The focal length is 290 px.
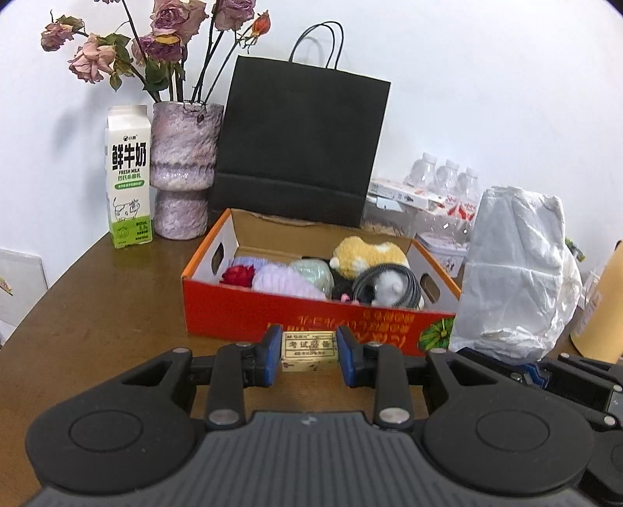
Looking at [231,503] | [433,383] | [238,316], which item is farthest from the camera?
[238,316]

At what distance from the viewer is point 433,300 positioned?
0.390 metres

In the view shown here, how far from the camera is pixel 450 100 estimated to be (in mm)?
510

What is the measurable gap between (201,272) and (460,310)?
0.839 ft

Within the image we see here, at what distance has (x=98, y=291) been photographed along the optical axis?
30.5cm

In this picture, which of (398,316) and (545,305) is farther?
(398,316)

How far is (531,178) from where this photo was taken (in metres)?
0.605

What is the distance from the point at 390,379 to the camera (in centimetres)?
7.8

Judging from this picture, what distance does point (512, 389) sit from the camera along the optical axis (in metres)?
0.060

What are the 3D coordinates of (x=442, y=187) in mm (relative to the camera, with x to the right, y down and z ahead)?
(290, -159, 575)

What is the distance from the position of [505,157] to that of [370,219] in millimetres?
427

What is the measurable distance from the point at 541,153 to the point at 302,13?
2.290ft

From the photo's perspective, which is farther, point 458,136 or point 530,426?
point 458,136

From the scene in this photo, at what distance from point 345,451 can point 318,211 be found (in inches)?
17.58

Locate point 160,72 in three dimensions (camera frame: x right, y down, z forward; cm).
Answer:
(-23.6, -29.5, 34.3)

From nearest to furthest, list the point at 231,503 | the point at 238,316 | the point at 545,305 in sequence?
the point at 231,503 → the point at 545,305 → the point at 238,316

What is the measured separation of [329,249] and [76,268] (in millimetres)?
418

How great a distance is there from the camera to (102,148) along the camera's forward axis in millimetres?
474

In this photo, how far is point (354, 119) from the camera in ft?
1.358

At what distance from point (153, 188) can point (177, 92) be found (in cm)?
18.3

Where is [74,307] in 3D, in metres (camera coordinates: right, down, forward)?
(-0.291, 0.058, 0.267)

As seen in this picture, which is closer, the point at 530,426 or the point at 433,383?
the point at 530,426

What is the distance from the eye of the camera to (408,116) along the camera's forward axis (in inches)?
20.70
